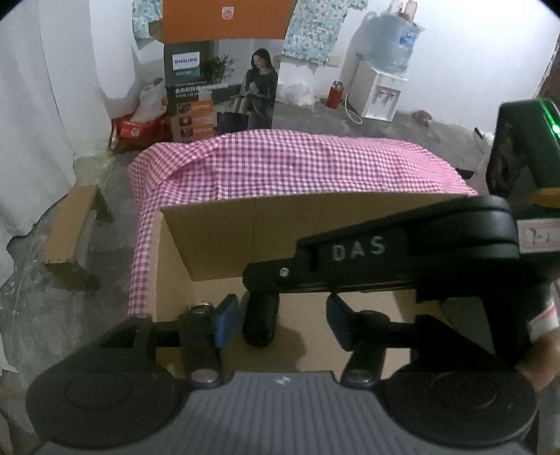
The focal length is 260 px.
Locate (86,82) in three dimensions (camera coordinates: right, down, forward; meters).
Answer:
(-0.810, -0.655, 0.709)

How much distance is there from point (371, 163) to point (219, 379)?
0.41 m

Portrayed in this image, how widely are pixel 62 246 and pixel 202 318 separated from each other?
71.5 cm

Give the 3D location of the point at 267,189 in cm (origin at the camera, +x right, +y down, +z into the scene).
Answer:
(-2.0, -6.8, 34.7)

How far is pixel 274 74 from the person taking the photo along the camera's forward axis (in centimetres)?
88.0

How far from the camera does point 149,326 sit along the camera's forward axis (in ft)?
0.27

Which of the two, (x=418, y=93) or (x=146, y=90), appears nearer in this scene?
(x=146, y=90)

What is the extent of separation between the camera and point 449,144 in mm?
1521

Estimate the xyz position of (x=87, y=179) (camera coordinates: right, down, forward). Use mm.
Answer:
(-845, -270, 891)

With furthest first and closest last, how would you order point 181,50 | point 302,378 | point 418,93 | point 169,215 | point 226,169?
point 418,93 → point 181,50 → point 226,169 → point 169,215 → point 302,378

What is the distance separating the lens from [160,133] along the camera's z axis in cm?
100.4

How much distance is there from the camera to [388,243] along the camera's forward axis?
0.07m

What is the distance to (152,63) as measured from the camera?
1.11 metres

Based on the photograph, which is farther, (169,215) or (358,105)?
(358,105)

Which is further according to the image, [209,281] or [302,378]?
[209,281]

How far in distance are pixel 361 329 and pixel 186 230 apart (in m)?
0.15

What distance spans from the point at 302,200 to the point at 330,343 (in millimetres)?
137

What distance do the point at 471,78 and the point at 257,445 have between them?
234.7 centimetres

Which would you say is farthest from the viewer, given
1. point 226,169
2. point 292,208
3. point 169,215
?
point 226,169

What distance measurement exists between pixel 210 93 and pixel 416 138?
1284 mm

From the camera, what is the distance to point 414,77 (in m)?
1.39

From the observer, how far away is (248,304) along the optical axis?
0.781 feet

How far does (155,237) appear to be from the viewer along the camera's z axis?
151 mm
